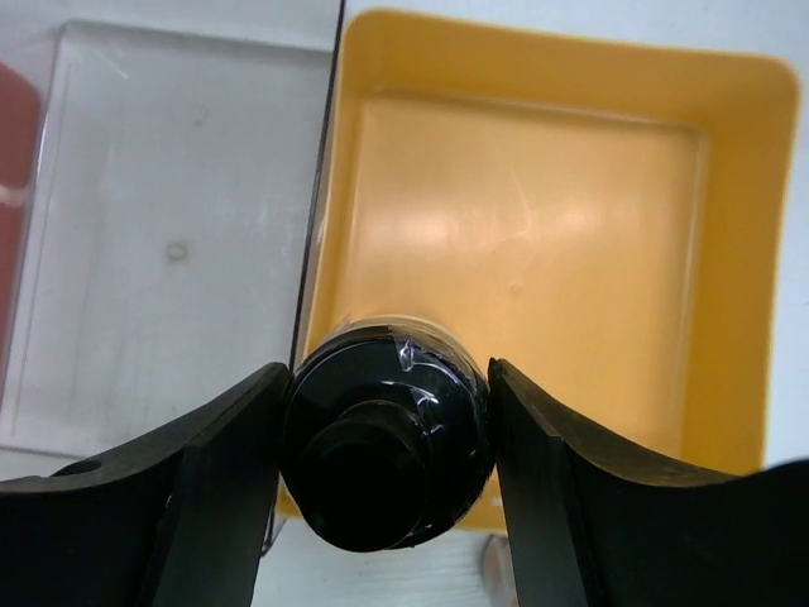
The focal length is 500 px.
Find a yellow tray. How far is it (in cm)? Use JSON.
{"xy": [565, 201], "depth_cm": 25.1}
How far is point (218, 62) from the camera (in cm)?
25.2
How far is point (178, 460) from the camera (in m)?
0.079
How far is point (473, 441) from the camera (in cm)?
11.9
